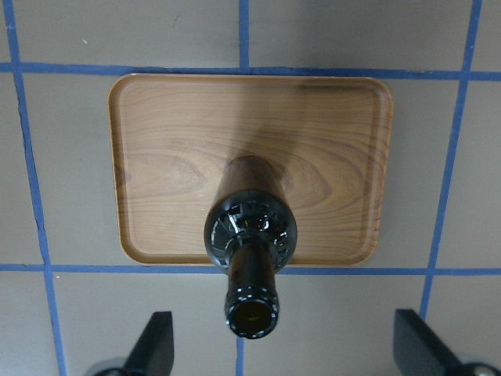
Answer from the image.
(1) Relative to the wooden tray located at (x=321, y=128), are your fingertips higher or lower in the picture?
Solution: lower
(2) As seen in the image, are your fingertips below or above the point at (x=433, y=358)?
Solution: above
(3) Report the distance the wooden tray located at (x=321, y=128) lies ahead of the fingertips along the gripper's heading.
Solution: 26.0 centimeters
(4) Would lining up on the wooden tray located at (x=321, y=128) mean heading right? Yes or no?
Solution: yes
